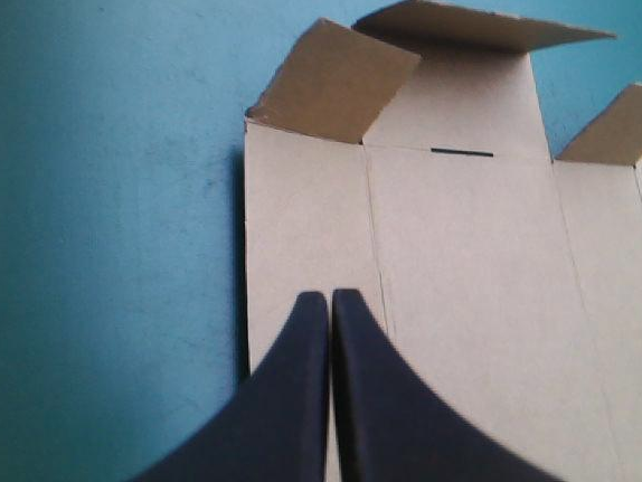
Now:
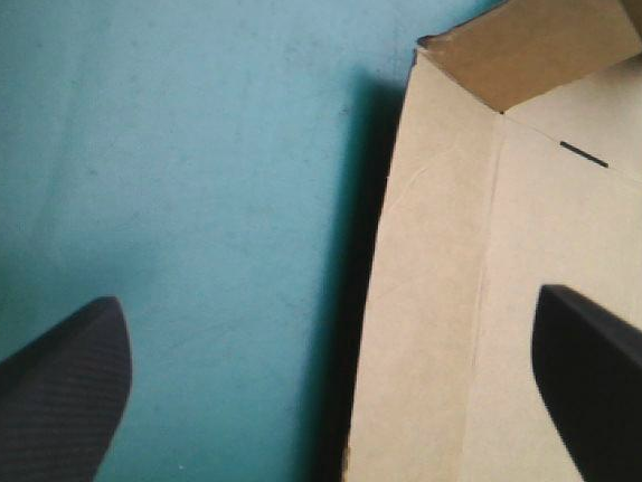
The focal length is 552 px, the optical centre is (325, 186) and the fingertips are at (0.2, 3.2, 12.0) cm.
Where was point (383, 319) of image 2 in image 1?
[269, 335]
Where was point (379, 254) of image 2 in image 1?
[252, 284]
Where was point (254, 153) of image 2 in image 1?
[134, 237]
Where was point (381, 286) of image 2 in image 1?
[261, 309]
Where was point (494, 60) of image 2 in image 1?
[311, 107]
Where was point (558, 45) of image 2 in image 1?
[349, 79]
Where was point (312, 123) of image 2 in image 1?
[181, 201]
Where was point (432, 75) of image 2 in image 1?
[268, 135]
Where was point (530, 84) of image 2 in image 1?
[360, 114]
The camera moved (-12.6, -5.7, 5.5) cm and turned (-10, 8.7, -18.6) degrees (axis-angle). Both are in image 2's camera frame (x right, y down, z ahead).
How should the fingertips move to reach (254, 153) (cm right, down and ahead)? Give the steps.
In image 1: (134, 237)
Lens distortion: small
With the camera's turn undone = (134, 237) rotated by (10, -8.7, 18.6) degrees = (42, 59)
Parallax in x = 42 - 254 = -212 px
Pixels from centre = 42 - 325 = -283 px
Depth = (focal length × move right - pixels from centre × move ahead) / parallax = (552 × (-12.6) - (-283) × 5.5) / (-212) = (-6955.2 - (-1556.5)) / (-212) = -5398.7 / (-212) = 25.5 cm
Right of the camera = (x - centre x) × depth / focal length = (254 - 325) × 25.5 / 552 = -3.3 cm
Down from the camera = (y - centre y) × depth / focal length = (153 - 186) × 25.5 / 552 = -1.5 cm
Offset = (right, down, depth) - fingertips = (-3.3, -1.5, 25.5) - (0.2, 3.2, 12.0) = (-3.5, -4.7, 13.5) cm
Is that point where the fingertips would close? no
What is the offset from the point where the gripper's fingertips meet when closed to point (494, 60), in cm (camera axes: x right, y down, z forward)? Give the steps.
In image 1: (311, 107)
Lens distortion: small
With the camera's turn undone = (311, 107) rotated by (10, -8.7, 18.6) degrees = (269, -9)
Parallax in x = 269 - 494 = -225 px
Pixels from centre = 269 - 325 = -56 px
Depth = (focal length × move right - pixels from centre × move ahead) / parallax = (552 × (-12.6) - (-56) × 5.5) / (-225) = (-6955.2 - (-308)) / (-225) = -6647.2 / (-225) = 29.5 cm
Right of the camera = (x - centre x) × depth / focal length = (494 - 325) × 29.5 / 552 = 9.0 cm
Down from the camera = (y - centre y) × depth / focal length = (60 - 186) × 29.5 / 552 = -6.7 cm
Offset = (right, down, depth) - fingertips = (9.0, -6.7, 29.5) - (0.2, 3.2, 12.0) = (8.8, -9.9, 17.5) cm
Is that point where the fingertips would close? no
